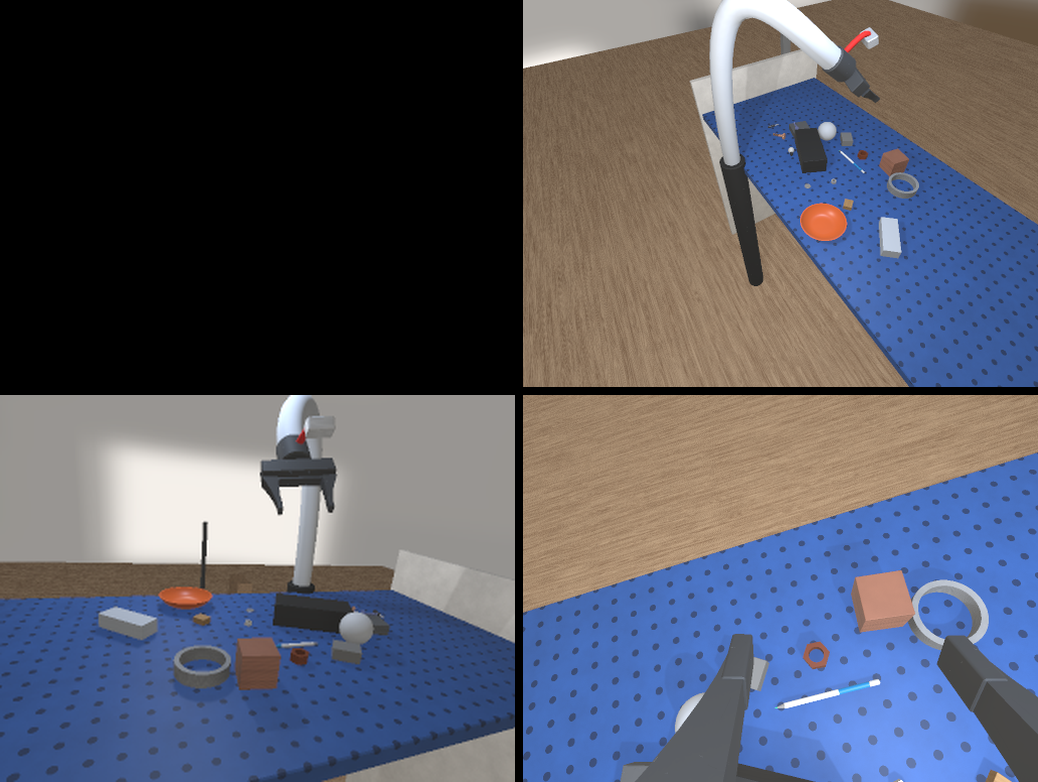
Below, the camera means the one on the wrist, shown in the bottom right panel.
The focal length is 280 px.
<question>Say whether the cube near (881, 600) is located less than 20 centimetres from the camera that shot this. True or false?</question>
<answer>false</answer>
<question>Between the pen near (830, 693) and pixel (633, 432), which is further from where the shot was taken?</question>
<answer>pixel (633, 432)</answer>
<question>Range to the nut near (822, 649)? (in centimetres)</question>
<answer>about 37 centimetres</answer>
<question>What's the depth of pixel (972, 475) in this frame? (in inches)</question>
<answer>about 18 inches</answer>
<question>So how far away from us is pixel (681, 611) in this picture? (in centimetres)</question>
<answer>about 44 centimetres</answer>
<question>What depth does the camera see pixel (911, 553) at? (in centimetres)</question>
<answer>about 43 centimetres</answer>
